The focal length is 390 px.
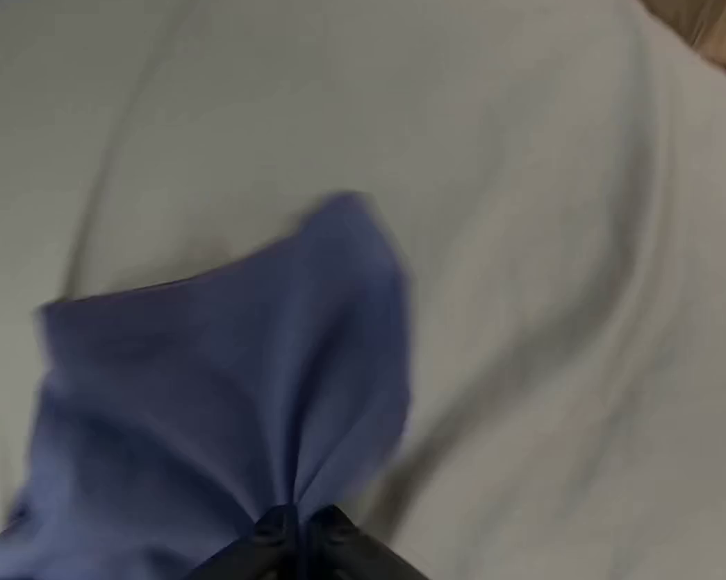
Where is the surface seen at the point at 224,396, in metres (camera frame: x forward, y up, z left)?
(0.118, -0.034, 0.045)

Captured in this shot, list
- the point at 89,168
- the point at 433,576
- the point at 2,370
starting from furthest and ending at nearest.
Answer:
the point at 89,168 → the point at 2,370 → the point at 433,576

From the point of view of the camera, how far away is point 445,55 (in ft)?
0.56

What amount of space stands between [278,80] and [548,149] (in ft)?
0.39

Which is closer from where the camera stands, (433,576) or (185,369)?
(433,576)

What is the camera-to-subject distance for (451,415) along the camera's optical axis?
114 millimetres

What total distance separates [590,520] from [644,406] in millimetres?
43

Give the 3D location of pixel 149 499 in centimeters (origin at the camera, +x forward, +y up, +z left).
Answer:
(10.7, -7.0, 7.1)

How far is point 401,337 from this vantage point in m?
0.12

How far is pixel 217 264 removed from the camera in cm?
13.1

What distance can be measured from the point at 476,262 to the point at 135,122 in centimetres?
16.6

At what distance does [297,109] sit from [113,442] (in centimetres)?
15.1

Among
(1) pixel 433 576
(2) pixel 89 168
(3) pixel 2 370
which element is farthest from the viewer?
(2) pixel 89 168

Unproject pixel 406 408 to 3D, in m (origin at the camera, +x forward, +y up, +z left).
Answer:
(0.114, -0.035, -0.013)

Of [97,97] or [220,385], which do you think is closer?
[220,385]

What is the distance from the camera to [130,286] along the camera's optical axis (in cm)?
13.0

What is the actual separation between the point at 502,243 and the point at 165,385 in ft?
0.41

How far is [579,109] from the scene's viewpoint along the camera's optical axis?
16.0cm

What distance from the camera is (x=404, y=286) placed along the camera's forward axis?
0.418 ft

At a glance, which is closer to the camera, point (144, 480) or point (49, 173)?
point (144, 480)

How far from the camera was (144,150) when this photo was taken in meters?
0.15

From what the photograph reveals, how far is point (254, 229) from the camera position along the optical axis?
0.14m
